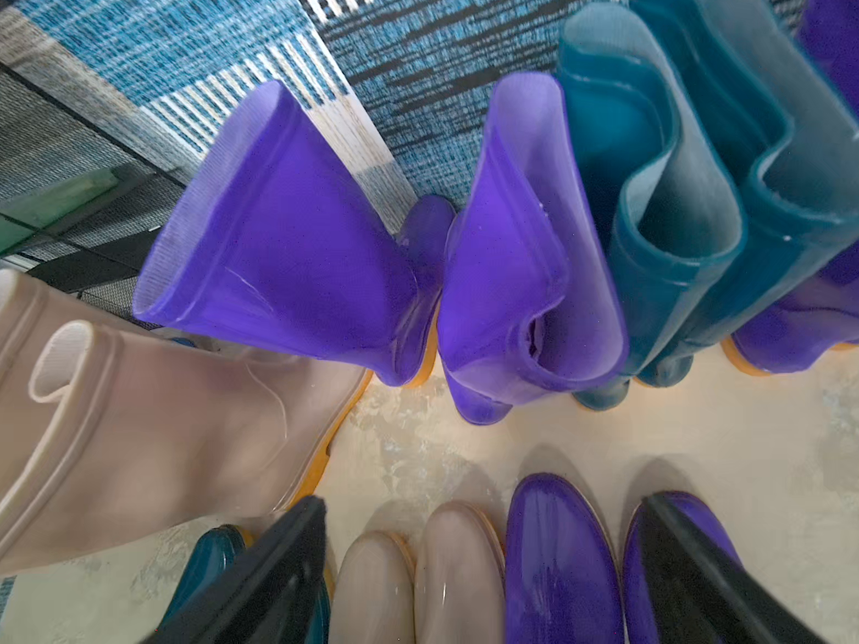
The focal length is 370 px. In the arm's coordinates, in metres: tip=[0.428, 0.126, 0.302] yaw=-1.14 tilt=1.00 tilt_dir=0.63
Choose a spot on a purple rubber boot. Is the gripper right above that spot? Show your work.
Purple rubber boot: pixel (563, 594)
Going straight down, the gripper lands at: (573, 530)
Gap right in the picture ~ -0.011 m
Gap up in the picture ~ -0.040 m
Picture right, in the arm's axes = (cos(yaw), sin(yaw)) = (cos(-1.14), sin(-1.14)) = (0.418, -0.909)
Picture up, in the arm's axes = (-sin(yaw), cos(yaw)) = (0.909, 0.418)
Move = gap right * picture right + gap up * picture up = -0.011 * (0.418, -0.909) + (-0.040) * (0.909, 0.418) = (-0.041, -0.007) m
Target = tip + move = (0.428, 0.126) + (-0.041, -0.007) = (0.387, 0.119) m
Length of the move = sqrt((-0.041)**2 + (-0.007)**2) = 0.042 m
Lined up (within 0.02 m)? 0.042 >= 0.02, so no
